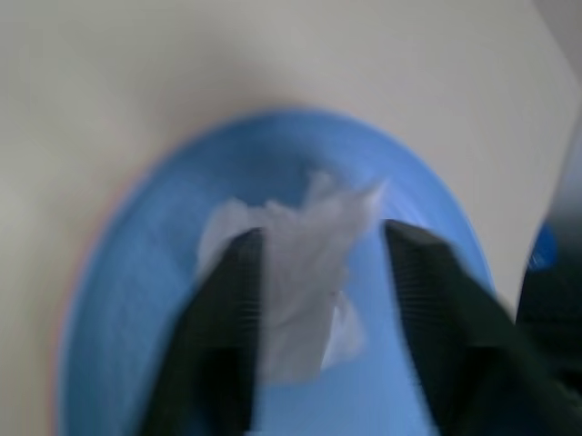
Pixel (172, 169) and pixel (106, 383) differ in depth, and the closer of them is pixel (106, 383).
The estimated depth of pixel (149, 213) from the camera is 136 millimeters.
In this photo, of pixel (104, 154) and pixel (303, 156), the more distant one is pixel (303, 156).
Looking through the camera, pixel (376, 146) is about 193 millimeters away.
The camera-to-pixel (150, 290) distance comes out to 128 millimeters.
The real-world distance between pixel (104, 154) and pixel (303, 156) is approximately 85 millimeters.
